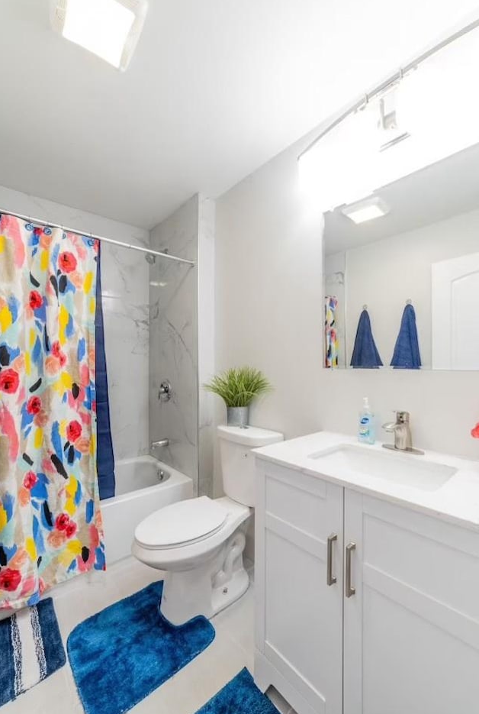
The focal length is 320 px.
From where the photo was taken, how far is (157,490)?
1.98m

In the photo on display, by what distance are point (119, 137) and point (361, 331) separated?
59.4 inches

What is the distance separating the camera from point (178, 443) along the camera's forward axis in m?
2.25

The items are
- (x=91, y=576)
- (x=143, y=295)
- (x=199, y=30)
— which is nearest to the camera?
(x=199, y=30)

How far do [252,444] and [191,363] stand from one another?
79 centimetres

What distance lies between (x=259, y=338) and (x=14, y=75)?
1.52 metres

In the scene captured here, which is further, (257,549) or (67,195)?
(67,195)

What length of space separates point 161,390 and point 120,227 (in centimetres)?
136

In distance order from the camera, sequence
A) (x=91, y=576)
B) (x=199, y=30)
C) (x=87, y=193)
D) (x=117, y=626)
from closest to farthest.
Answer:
(x=199, y=30) < (x=117, y=626) < (x=91, y=576) < (x=87, y=193)

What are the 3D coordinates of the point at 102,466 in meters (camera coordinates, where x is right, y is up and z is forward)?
(-0.84, -0.68, 1.94)

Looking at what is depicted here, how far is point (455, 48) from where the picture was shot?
0.93 meters

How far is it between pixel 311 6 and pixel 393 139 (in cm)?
48

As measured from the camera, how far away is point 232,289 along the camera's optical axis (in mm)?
2001

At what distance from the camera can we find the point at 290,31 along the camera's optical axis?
1078 millimetres

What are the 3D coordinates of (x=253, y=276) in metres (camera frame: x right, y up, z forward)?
(0.08, 0.47, 1.84)

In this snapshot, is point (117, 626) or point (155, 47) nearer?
point (155, 47)

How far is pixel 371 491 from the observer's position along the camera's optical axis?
0.80m

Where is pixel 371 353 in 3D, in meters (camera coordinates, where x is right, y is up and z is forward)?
(0.54, 0.02, 1.29)

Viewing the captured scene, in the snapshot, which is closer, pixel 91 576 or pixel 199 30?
pixel 199 30

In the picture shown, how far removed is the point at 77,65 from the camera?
3.96ft

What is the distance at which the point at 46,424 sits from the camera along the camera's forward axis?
1591 millimetres

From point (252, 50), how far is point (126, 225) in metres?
1.74

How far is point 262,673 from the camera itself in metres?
1.13
